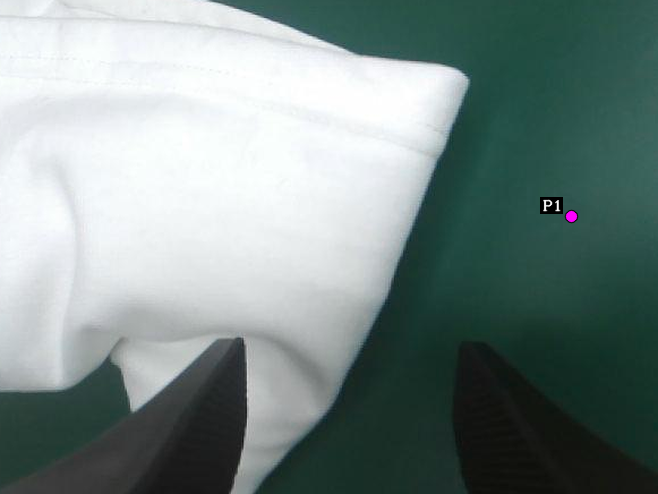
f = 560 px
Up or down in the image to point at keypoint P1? Up
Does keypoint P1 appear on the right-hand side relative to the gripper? Yes
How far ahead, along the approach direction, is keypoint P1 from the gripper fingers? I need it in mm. Approximately 32 mm
